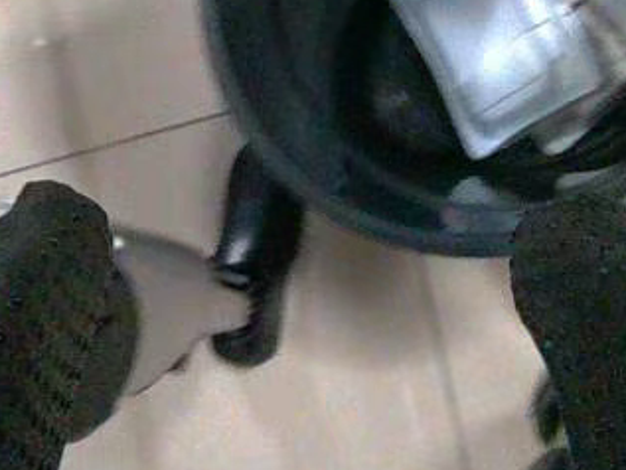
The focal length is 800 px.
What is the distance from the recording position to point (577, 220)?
0.312 feet

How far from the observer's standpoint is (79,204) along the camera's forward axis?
0.10 m

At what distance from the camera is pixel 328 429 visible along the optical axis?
637 millimetres

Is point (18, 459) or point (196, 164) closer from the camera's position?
point (18, 459)

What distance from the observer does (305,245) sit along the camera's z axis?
2.031 feet

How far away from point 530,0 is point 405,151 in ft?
0.43

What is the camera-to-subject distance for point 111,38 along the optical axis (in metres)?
0.64

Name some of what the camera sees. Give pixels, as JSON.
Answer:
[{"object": "clear square plastic tray", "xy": [484, 24]}]

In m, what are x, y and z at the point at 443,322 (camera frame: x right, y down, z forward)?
(0.096, 0.062, 0.595)

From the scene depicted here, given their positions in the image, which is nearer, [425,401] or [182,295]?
[182,295]

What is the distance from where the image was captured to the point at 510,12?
1.725 feet

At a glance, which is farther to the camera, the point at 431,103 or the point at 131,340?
the point at 431,103

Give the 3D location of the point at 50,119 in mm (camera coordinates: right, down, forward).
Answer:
(-230, -102, 676)

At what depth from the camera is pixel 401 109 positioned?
581 mm

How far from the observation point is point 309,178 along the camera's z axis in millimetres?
394

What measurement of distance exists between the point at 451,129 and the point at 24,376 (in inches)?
20.81

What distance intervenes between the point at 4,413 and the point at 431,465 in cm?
58.0

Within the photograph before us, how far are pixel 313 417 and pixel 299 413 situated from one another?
12 mm
